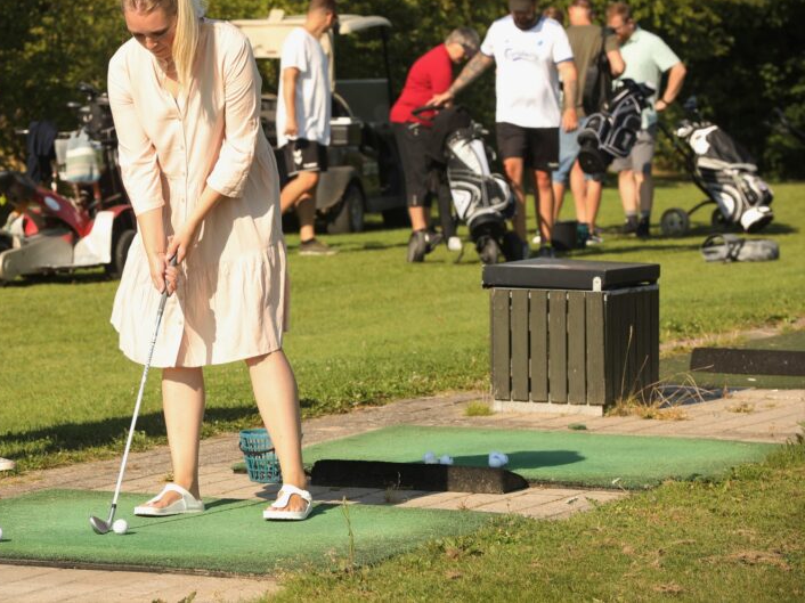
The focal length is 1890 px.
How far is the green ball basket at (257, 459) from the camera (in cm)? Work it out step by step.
Opposite edges: (252, 428), (267, 484)
Actual size ≈ 23.0 cm
Size in pixels = √((267 - 252)² + (484 - 428)²) = 58 px
Distance = focal length × actual size / size in pixels = 1890 × 23.0 / 58 = 749.5 cm
